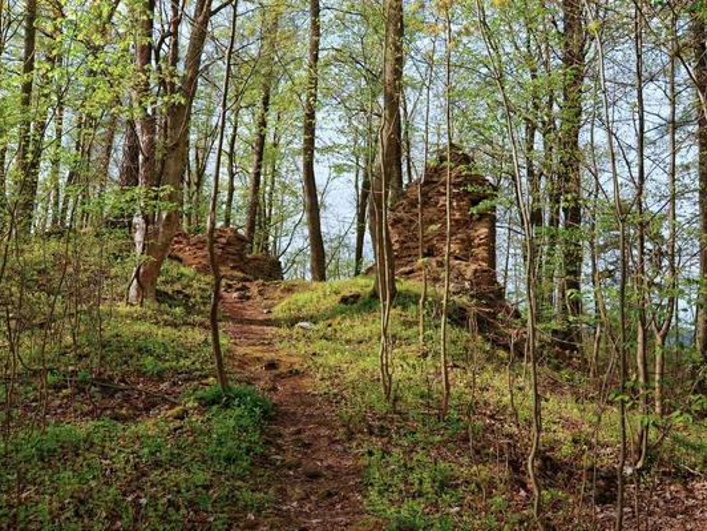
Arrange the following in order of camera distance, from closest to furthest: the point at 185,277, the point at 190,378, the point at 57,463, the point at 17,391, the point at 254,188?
the point at 57,463, the point at 17,391, the point at 190,378, the point at 185,277, the point at 254,188

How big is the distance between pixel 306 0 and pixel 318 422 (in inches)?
429

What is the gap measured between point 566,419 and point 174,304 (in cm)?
828

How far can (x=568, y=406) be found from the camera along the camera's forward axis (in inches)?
331

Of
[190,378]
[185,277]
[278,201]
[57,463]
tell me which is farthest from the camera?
[278,201]

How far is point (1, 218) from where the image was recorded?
786 cm

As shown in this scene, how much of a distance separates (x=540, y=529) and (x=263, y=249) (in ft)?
79.7

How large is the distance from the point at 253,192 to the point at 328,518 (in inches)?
609

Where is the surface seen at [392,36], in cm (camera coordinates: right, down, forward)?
(67, -394, 888)

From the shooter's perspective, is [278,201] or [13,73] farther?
[278,201]

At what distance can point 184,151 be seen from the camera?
10.8 metres

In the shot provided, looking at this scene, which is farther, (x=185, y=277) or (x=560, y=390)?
(x=185, y=277)

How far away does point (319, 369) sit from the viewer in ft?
28.5

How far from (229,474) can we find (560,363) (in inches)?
341

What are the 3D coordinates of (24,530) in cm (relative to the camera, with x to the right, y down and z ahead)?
(-257, 207, 398)

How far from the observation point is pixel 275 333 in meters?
11.0

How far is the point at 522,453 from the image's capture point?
6226 mm

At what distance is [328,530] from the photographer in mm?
4774

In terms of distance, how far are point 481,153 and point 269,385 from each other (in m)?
7.83

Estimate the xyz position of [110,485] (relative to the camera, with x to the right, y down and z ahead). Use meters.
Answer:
(-2.24, 2.02, 4.70)

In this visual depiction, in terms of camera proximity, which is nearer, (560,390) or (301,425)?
(301,425)

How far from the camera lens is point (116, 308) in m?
9.83

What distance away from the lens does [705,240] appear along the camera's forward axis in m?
6.60
